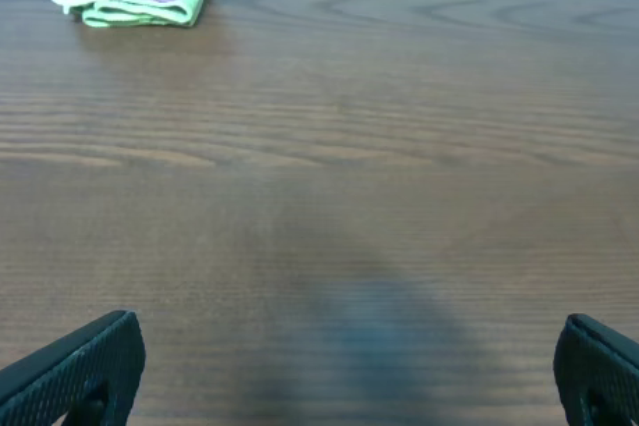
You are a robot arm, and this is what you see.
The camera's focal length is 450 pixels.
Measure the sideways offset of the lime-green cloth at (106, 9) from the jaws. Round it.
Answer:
Approximately 9 inches left.
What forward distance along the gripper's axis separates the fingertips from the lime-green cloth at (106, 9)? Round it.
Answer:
The lime-green cloth at (106, 9): 15 inches.
